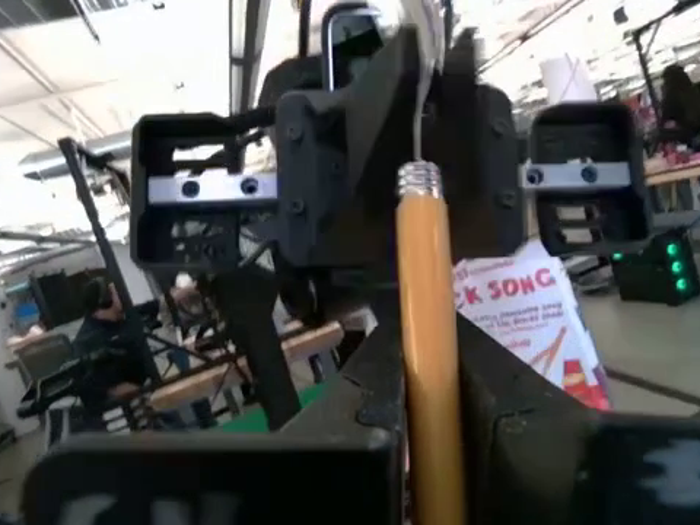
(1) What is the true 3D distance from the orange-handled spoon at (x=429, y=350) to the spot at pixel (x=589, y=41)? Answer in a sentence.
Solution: In the real scene, the orange-handled spoon at (x=429, y=350) and the spot at pixel (x=589, y=41) are separated by 4.839 metres, point to point.
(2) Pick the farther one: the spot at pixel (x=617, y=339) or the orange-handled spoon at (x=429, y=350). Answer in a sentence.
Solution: Checking the spot at pixel (x=617, y=339) against the orange-handled spoon at (x=429, y=350), the farther from the camera turns out to be the spot at pixel (x=617, y=339).
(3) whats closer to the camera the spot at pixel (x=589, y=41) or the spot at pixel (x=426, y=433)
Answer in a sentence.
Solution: Between the spot at pixel (x=589, y=41) and the spot at pixel (x=426, y=433), the one that comes first in depth is the spot at pixel (x=426, y=433).
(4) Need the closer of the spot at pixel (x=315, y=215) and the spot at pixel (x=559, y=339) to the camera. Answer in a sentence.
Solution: When the spot at pixel (x=315, y=215) and the spot at pixel (x=559, y=339) are compared by distance to the camera, the closer is the spot at pixel (x=315, y=215).
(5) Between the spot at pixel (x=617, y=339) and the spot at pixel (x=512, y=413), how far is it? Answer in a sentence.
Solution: The spot at pixel (x=512, y=413) and the spot at pixel (x=617, y=339) are 3.362 metres apart.
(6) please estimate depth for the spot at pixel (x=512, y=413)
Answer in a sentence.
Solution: From the viewpoint of this photo, the spot at pixel (x=512, y=413) is 0.062 metres away.
